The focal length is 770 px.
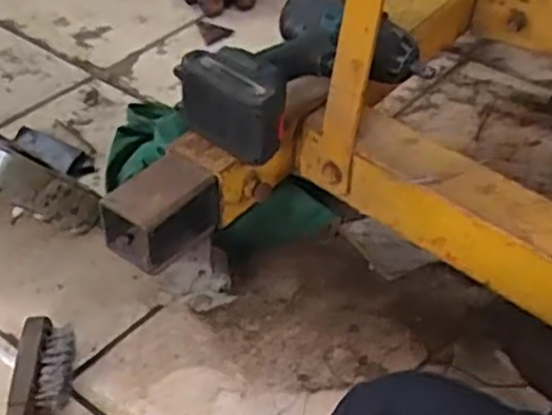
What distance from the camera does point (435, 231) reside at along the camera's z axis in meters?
0.743

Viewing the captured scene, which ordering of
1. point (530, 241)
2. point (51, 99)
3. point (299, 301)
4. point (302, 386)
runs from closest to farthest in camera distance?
1. point (530, 241)
2. point (302, 386)
3. point (299, 301)
4. point (51, 99)

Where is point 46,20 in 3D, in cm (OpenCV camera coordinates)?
(-37.2, -30.0, 128.3)

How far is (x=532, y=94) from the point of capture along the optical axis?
3.804ft

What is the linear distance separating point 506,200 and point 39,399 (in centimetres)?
46.9

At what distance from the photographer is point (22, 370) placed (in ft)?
2.351

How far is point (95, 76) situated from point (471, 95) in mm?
552

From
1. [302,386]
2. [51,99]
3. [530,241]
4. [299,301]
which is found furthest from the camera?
[51,99]

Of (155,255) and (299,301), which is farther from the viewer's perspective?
(299,301)

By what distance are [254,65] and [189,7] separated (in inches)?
23.32

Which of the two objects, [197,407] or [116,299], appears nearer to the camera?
[197,407]

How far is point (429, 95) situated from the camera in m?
1.139

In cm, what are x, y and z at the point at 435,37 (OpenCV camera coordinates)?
(20.8, -21.9, 104.3)

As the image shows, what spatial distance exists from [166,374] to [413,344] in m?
0.261

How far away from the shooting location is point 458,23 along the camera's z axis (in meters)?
1.052

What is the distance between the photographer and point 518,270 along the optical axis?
0.690 m

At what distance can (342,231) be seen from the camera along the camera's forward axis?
93.3 centimetres

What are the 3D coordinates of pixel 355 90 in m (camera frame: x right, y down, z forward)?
(0.074, -0.108, 0.743)

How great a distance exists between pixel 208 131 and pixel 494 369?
1.238ft

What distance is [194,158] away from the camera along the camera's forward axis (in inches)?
29.86

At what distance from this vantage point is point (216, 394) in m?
0.750

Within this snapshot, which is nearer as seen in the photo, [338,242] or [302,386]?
[302,386]

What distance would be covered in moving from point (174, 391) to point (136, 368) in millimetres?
48
